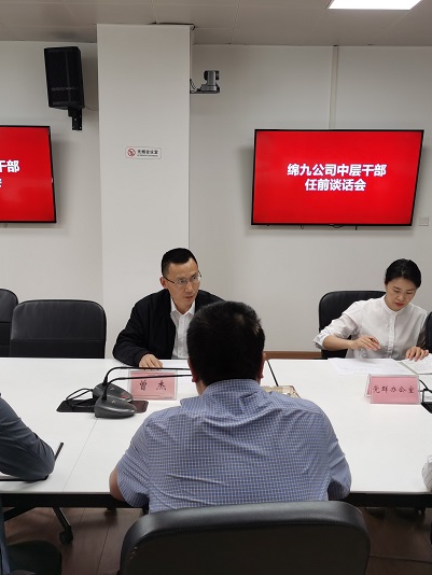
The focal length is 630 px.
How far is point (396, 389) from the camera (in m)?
2.433
